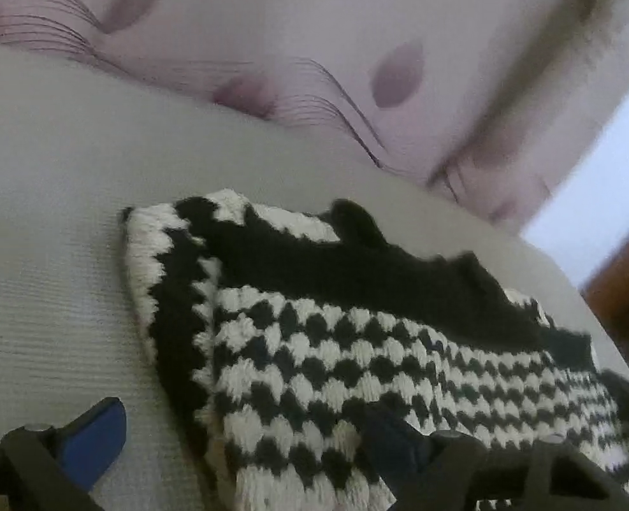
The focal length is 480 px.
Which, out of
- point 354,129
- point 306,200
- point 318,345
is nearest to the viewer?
point 318,345

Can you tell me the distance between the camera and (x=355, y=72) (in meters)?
0.45

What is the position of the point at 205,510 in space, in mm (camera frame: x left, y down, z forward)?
(34, 84, 137)

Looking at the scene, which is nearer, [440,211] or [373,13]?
[373,13]

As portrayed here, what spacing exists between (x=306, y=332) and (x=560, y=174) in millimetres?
646

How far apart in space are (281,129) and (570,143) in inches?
17.63

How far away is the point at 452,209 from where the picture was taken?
0.59 metres

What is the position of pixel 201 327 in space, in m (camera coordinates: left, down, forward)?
(0.042, 0.027, 0.171)

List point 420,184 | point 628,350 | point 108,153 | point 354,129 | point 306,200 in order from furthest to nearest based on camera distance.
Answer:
point 628,350
point 420,184
point 354,129
point 306,200
point 108,153

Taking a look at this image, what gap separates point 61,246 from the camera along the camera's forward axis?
0.19m

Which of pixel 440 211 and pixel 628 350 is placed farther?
pixel 628 350

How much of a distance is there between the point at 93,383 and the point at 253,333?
2.47 inches

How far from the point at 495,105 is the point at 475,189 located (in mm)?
122

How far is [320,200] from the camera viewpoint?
0.37 metres

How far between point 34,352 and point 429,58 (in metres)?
0.46

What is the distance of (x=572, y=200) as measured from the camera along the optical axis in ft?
2.43

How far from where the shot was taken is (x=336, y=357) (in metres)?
0.19

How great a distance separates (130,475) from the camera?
0.434 ft

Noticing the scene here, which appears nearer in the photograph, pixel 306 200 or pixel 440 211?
pixel 306 200

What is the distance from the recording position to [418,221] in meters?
0.48

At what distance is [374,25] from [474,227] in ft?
0.98

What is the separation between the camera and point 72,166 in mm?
231

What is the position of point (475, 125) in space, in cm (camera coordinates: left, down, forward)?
(-20.3, -16.2, 54.9)
